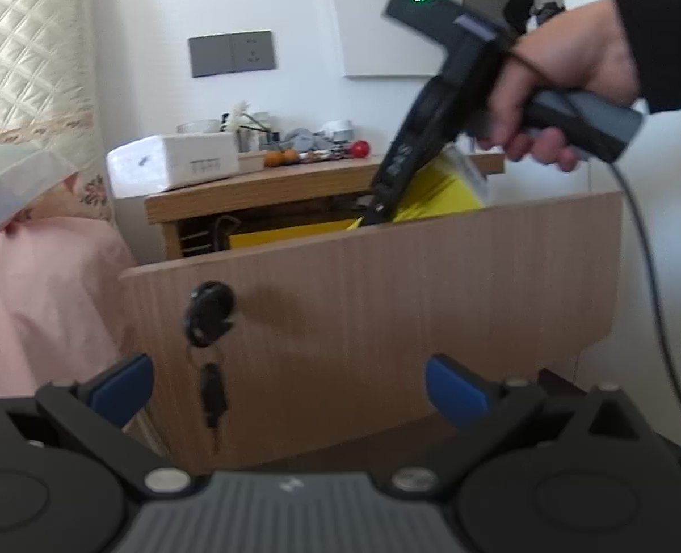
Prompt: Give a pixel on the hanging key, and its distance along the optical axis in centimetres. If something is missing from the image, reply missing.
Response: (210, 319), 19.8 cm

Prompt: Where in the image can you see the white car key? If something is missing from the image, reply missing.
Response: missing

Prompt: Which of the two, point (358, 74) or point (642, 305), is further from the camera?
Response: point (358, 74)

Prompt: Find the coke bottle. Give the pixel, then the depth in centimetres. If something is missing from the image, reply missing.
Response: missing

